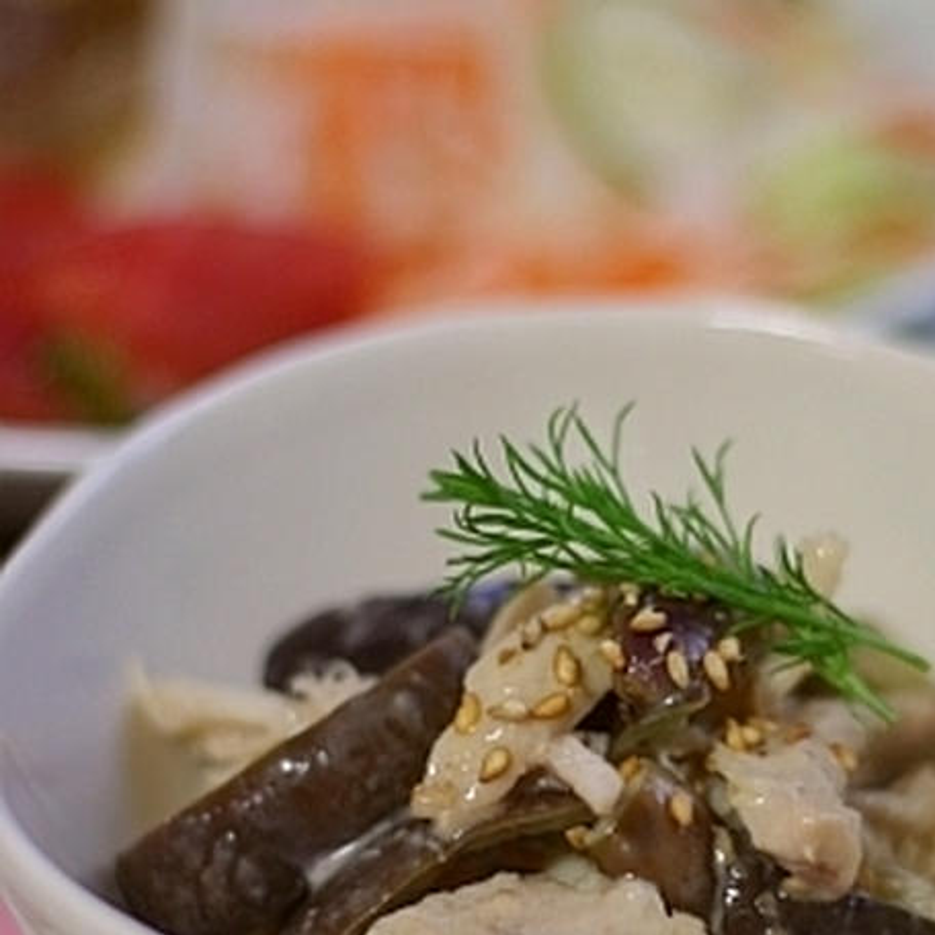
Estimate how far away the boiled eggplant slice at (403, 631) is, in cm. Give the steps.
Opposite edges: (266, 654), (493, 615)
Physical span ≈ 2.3 cm
Span in the image = √((493 - 266)² + (654 - 615)²) = 230 px
Focal length ≈ 4330 px
Distance from the camera = focal length × physical span / span in the image = 4330 × 2.3 / 230 = 43.3 cm
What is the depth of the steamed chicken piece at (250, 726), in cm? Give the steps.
Opposite edges: (128, 694), (371, 684)
Physical span ≈ 2.4 cm
Span in the image = √((371 - 128)² + (694 - 684)²) = 243 px
Distance from the camera = focal length × physical span / span in the image = 4330 × 2.4 / 243 = 42.8 cm
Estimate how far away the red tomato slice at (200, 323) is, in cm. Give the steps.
Opposite edges: (52, 357), (336, 236)
Physical span ≈ 4.2 cm
Span in the image = √((336 - 52)² + (357 - 236)²) = 309 px
Distance from the camera = focal length × physical span / span in the image = 4330 × 4.2 / 309 = 58.9 cm
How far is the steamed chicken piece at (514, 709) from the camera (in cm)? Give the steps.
Opposite edges: (598, 589), (436, 828)
Physical span ≈ 2.6 cm
Span in the image = √((598 - 436)² + (828 - 589)²) = 289 px
Distance from the camera = focal length × physical span / span in the image = 4330 × 2.6 / 289 = 39.0 cm
